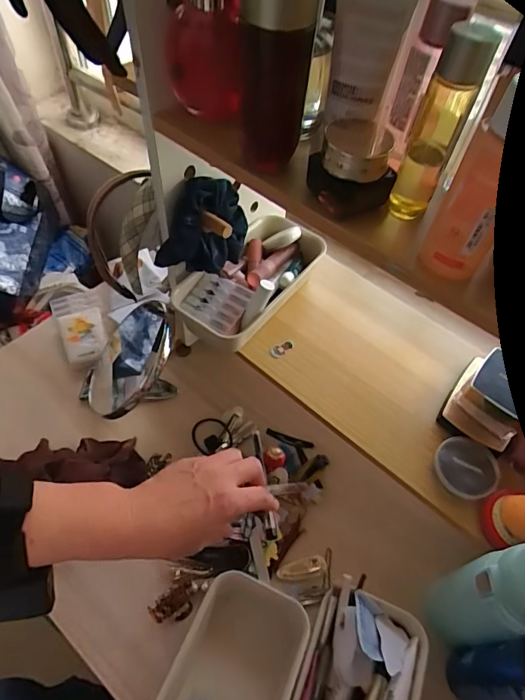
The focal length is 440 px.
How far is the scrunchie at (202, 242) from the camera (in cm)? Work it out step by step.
Edge pixels: (201, 176), (201, 271)
Real size ≈ 9.9 cm
Apparent size = 271 − 176 = 95 px
Depth = focal length × real size ÷ apparent size = 440 × 9.9 ÷ 95 = 45.9 cm
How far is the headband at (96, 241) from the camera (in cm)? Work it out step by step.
Edge pixels: (139, 169), (125, 297)
Real size ≈ 14.7 cm
Apparent size = √((139 − 125)² + (297 − 169)²) = 129 px
Depth = focal length × real size ÷ apparent size = 440 × 14.7 ÷ 129 = 50.1 cm
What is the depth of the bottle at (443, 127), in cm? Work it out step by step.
Edge pixels: (481, 21), (397, 218)
Real size ≈ 13.2 cm
Apparent size = √((481 − 397)² + (218 − 21)²) = 214 px
Depth = focal length × real size ÷ apparent size = 440 × 13.2 ÷ 214 = 27.1 cm
